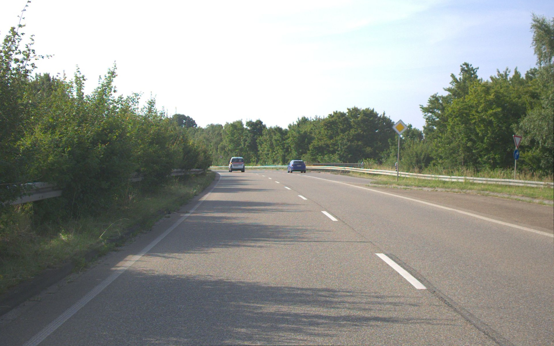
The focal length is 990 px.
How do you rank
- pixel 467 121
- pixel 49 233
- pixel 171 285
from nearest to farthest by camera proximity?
pixel 171 285 < pixel 49 233 < pixel 467 121

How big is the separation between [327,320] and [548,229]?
12.0 meters

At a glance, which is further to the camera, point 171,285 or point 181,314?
point 171,285

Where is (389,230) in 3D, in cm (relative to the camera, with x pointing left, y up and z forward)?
(-227, -121, 1975)

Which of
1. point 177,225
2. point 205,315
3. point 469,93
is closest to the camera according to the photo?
point 205,315

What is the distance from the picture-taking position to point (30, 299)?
33.0 ft

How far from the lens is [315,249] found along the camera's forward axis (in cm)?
1585

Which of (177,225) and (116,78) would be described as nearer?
(116,78)

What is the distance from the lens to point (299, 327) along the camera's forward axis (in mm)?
8724

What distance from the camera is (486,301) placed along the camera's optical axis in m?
10.2

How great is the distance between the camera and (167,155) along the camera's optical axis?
32.1 meters

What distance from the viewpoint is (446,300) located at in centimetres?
1023

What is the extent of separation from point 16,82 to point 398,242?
7815 mm

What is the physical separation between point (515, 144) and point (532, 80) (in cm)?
753

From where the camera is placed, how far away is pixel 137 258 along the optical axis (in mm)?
14364

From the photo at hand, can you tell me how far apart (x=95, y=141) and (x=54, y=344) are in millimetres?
10540

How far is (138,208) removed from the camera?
2228 cm

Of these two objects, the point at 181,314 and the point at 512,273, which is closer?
the point at 181,314

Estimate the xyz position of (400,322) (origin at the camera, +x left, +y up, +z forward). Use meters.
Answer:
(-1.14, -1.38, 8.98)

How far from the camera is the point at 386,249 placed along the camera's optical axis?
52.0ft

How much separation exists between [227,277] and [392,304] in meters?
2.80

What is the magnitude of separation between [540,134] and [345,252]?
47162mm

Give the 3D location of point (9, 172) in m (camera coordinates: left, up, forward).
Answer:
(2.94, -0.03, 10.92)
